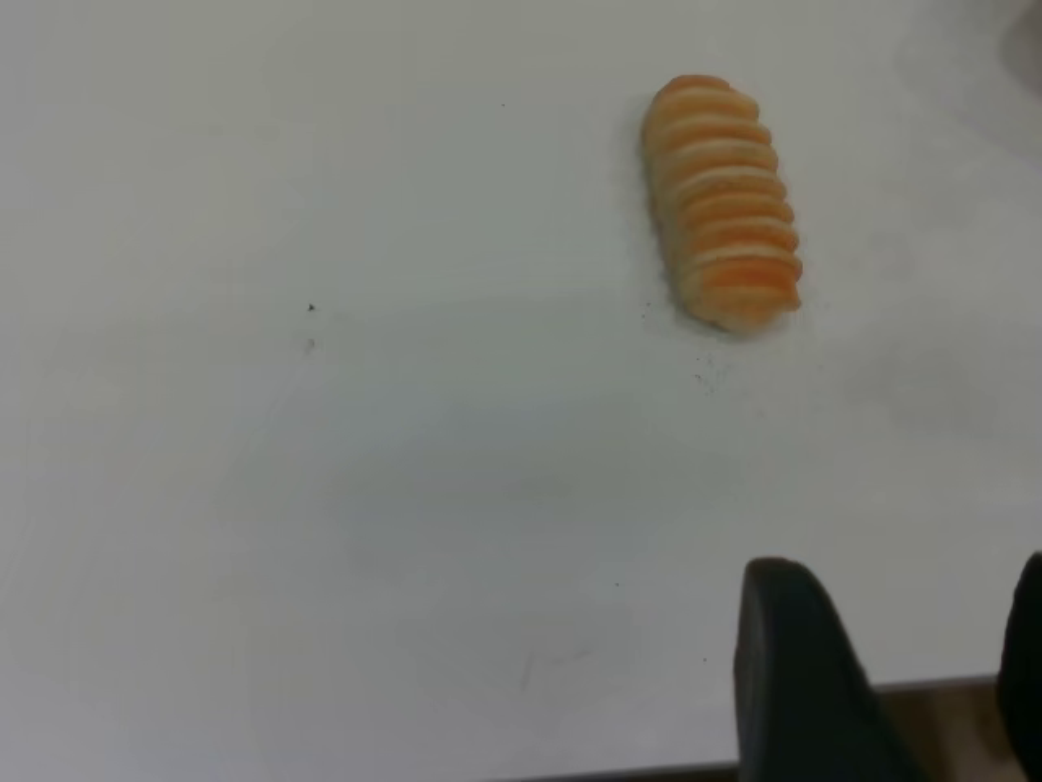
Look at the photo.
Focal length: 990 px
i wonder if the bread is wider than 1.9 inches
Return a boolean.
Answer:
true
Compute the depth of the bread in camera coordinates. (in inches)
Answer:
18.9 inches
